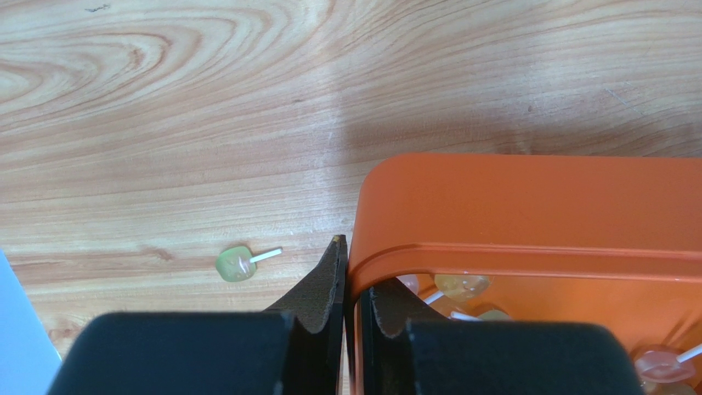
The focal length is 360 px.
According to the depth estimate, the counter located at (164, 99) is 19 cm from the camera.
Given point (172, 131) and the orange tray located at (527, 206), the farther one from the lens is point (172, 131).
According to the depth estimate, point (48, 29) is 18 cm from the camera.
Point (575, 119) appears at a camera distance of 17 cm.
